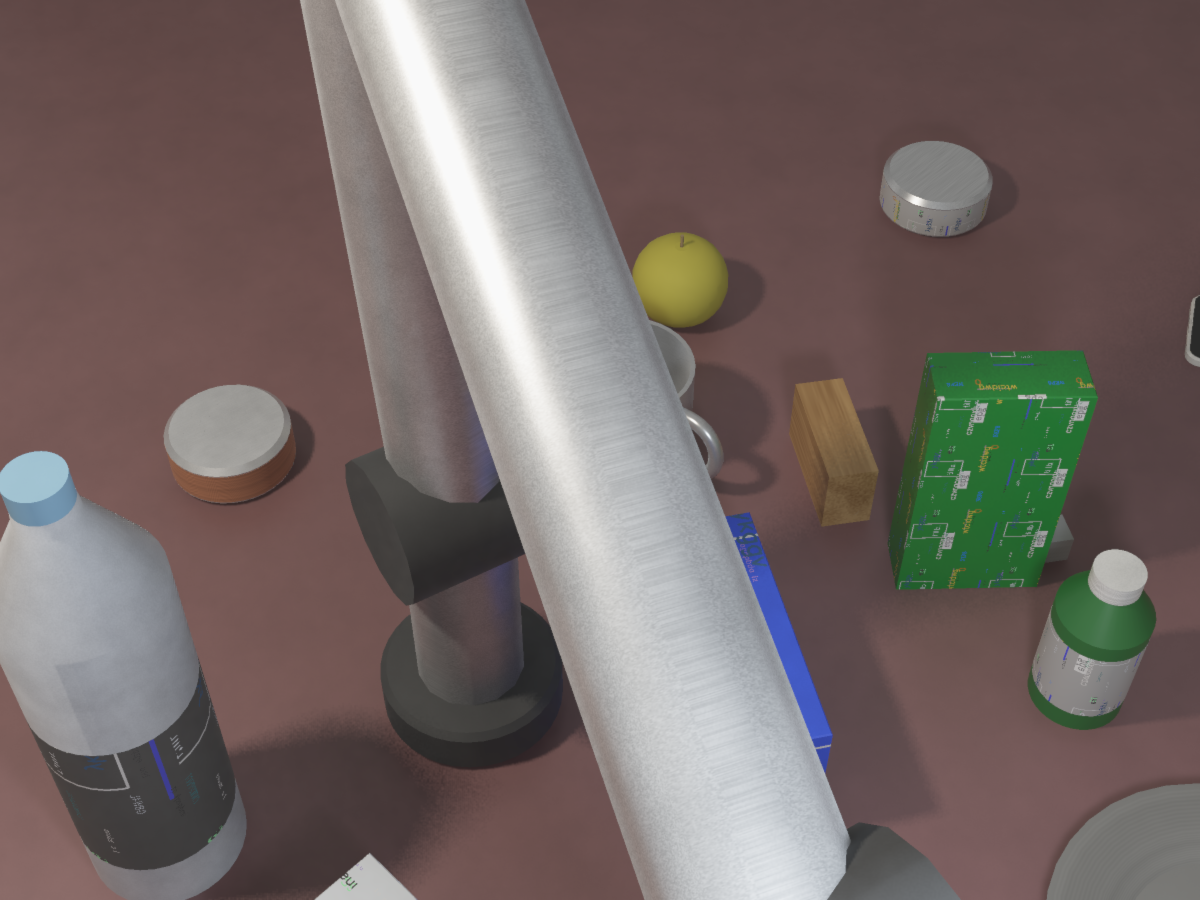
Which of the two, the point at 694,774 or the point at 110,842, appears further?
the point at 110,842

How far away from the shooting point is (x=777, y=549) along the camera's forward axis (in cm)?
109.4

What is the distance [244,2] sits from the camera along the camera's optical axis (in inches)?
59.93

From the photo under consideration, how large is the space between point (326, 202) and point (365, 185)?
0.64 meters

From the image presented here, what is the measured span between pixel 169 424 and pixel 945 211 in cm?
60.3

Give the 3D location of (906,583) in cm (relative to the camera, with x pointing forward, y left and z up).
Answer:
(106.6, -19.7, -8.6)

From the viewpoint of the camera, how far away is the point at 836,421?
1.10 meters

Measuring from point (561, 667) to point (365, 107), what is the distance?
16.41 inches

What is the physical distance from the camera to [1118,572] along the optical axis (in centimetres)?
93.1

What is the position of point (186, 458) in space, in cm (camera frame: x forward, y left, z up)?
(109.9, 27.4, -0.6)

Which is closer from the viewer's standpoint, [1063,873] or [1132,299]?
[1063,873]

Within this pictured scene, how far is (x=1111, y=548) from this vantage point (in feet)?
3.59

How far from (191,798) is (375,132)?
379 millimetres

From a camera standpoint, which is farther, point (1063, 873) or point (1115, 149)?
point (1115, 149)

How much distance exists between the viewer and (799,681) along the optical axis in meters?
0.91

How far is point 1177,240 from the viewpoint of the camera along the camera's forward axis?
1.30 metres

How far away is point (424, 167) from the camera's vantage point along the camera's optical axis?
0.54 metres
